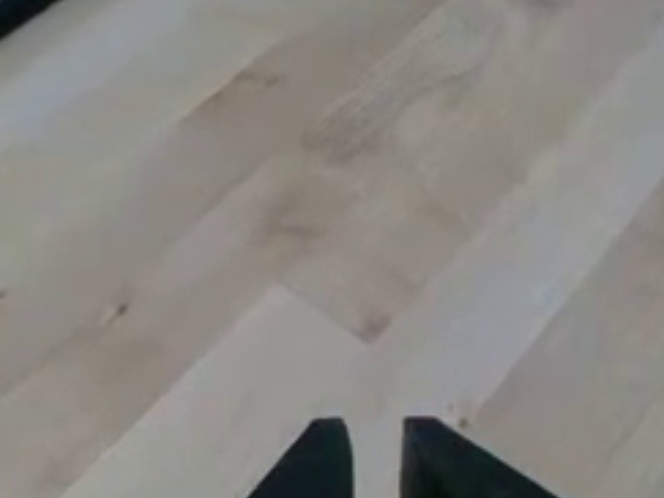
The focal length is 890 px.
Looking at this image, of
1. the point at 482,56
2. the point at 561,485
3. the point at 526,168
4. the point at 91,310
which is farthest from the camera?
the point at 482,56

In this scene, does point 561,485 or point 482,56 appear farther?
point 482,56

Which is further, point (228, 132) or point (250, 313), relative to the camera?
point (228, 132)

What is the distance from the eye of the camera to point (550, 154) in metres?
0.397

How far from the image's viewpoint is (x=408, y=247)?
36.4 cm

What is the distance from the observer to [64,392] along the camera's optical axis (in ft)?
1.050

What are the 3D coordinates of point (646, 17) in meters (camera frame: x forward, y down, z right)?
(0.456, -0.115, 0.156)

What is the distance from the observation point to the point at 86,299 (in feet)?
1.133

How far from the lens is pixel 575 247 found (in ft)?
1.197

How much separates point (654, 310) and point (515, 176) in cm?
8.3

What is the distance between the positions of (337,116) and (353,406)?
0.488ft

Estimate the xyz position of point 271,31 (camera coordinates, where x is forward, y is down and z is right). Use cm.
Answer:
(44.6, -10.8, -3.1)

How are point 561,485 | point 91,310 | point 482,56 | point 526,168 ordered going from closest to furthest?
point 561,485 → point 91,310 → point 526,168 → point 482,56

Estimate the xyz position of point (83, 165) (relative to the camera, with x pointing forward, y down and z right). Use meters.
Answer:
(0.389, -0.037, -0.110)

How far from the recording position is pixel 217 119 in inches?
16.07

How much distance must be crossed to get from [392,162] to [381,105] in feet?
0.119

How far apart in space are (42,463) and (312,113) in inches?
7.77

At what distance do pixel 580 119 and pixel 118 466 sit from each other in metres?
0.254

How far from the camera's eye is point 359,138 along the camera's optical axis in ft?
1.319

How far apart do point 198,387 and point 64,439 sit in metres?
0.051

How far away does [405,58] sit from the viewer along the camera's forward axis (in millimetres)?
435

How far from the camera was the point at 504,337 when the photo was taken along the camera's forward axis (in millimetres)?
338

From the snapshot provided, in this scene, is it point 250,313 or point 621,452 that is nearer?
point 621,452
